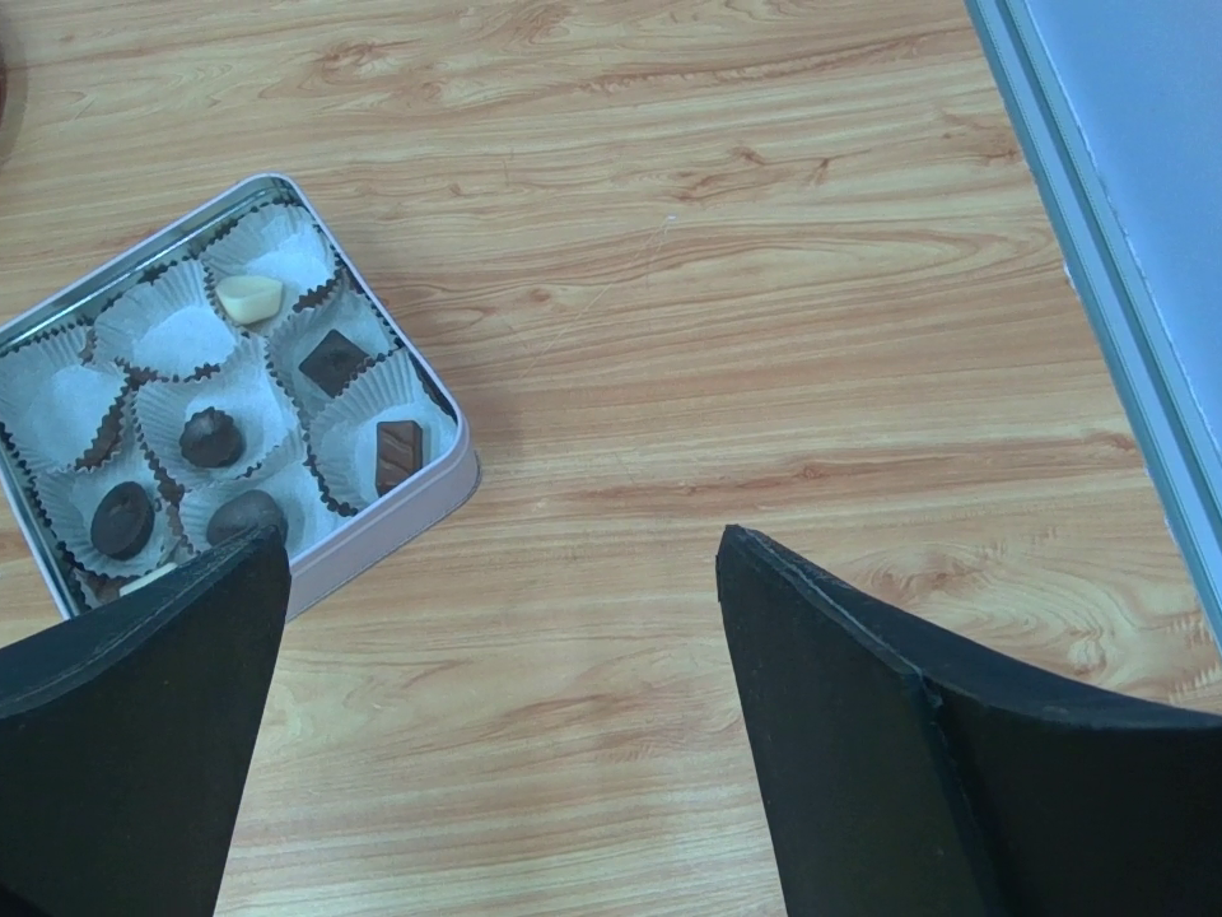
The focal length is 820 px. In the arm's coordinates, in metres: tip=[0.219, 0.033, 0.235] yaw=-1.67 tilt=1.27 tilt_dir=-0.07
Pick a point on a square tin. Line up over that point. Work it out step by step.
Square tin: at (448, 501)
Spot straight below the gripper: (550, 691)
Gap right in the image ≈ -0.043 m
Gap up in the image ≈ 0.083 m
Image right, in the arm's axes = (cos(yaw), sin(yaw)) = (cos(-1.67), sin(-1.67)) = (-0.099, -0.995)
Image up, in the arm's axes = (-sin(yaw), cos(yaw)) = (0.995, -0.099)
Move = gap right · image right + gap up · image up = -0.043 · (-0.099, -0.995) + 0.083 · (0.995, -0.099) = (0.087, 0.035) m
Goal = tip + move = (0.219, 0.033) + (0.087, 0.035) = (0.306, 0.068) m
Length of the move = √(0.087² + 0.035²) = 0.094 m
Lined up already (within 0.02 m)? 0.094 ≥ 0.02, so no
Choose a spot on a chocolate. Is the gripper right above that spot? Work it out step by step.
Chocolate: at (209, 438)
Spot straight below the gripper: (550, 691)
Gap right in the image ≈ -0.156 m
Gap up in the image ≈ 0.112 m
Image right, in the arm's axes = (cos(yaw), sin(yaw)) = (cos(-1.67), sin(-1.67)) = (-0.099, -0.995)
Image up, in the arm's axes = (-sin(yaw), cos(yaw)) = (0.995, -0.099)
Move = gap right · image right + gap up · image up = -0.156 · (-0.099, -0.995) + 0.112 · (0.995, -0.099) = (0.127, 0.144) m
Goal = tip + move = (0.219, 0.033) + (0.127, 0.144) = (0.346, 0.177) m
Length of the move = √(0.127² + 0.144²) = 0.192 m
Lined up (within 0.02 m)? 0.192 ≥ 0.02, so no
